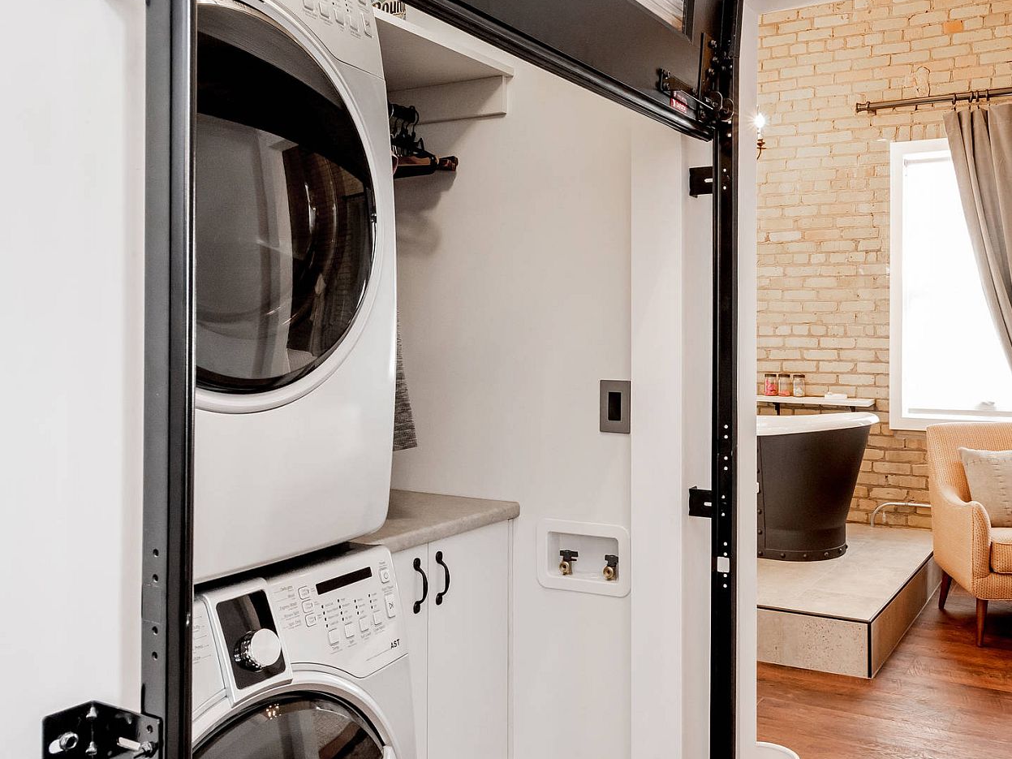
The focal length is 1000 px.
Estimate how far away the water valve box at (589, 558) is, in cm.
234.2
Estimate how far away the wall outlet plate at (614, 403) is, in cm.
228.1
